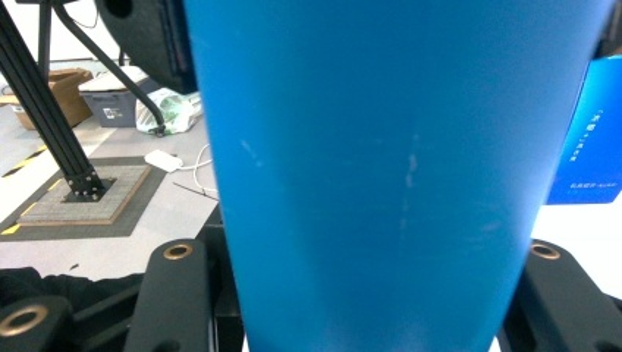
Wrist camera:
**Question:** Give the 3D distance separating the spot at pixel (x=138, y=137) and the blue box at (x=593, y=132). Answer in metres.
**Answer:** Straight line: 2.34m.

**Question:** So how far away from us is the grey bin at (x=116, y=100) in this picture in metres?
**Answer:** I'd estimate 2.21m.

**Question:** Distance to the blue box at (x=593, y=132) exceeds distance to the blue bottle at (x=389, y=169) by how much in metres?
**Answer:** Around 0.25m deeper.

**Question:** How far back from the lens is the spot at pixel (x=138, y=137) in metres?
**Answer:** That's 2.14m.

